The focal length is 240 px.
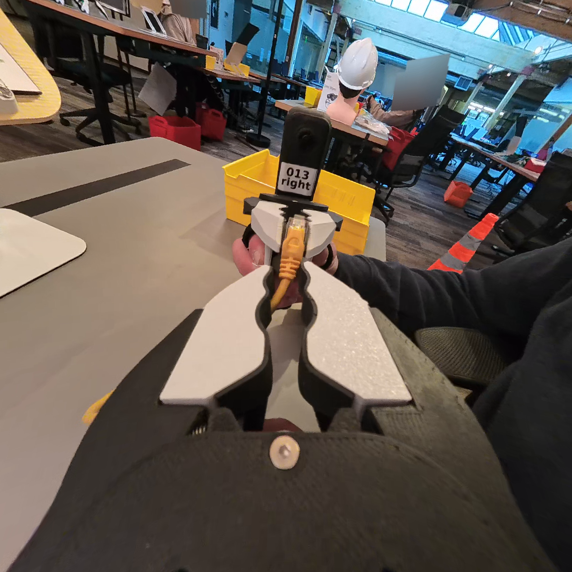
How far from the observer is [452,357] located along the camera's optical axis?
27.8 centimetres

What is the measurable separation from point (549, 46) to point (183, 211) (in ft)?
26.921

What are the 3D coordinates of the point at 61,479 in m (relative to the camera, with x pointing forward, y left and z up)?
(0.179, 0.167, -0.144)

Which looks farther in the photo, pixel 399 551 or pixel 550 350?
pixel 550 350

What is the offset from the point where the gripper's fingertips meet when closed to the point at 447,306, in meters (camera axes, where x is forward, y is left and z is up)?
(0.187, -0.222, -0.038)

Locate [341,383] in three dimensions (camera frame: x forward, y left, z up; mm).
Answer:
(66, -15, -27)

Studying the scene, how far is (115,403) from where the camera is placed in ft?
0.202

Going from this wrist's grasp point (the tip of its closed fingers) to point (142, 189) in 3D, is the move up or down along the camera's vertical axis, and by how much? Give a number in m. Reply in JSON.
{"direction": "up", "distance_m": 0.194}

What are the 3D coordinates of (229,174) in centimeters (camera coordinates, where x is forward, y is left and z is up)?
(45.0, 10.6, 20.9)

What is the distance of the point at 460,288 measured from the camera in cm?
34.1

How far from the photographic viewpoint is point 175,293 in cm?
33.1

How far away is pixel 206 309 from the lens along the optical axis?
0.093 meters

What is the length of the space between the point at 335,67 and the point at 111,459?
241.2 cm

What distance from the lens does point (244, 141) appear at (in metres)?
3.489

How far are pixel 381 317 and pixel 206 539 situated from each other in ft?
0.249

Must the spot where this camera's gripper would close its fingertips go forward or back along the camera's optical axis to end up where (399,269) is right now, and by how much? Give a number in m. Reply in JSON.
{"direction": "forward", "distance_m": 0.193}

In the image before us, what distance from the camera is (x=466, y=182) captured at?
4.834m

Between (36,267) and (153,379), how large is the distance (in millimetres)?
365

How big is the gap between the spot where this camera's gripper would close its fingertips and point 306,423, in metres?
0.188

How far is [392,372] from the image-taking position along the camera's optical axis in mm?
69

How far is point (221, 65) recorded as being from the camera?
9.615 ft

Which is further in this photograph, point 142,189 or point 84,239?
point 142,189

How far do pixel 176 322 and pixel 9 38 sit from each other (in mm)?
351

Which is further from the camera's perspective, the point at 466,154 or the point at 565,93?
the point at 565,93

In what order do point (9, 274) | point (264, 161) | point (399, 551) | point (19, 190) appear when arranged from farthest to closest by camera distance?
point (264, 161), point (19, 190), point (9, 274), point (399, 551)

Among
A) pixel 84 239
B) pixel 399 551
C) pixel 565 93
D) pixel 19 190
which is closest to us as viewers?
pixel 399 551

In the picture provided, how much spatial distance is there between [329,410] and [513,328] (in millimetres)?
364
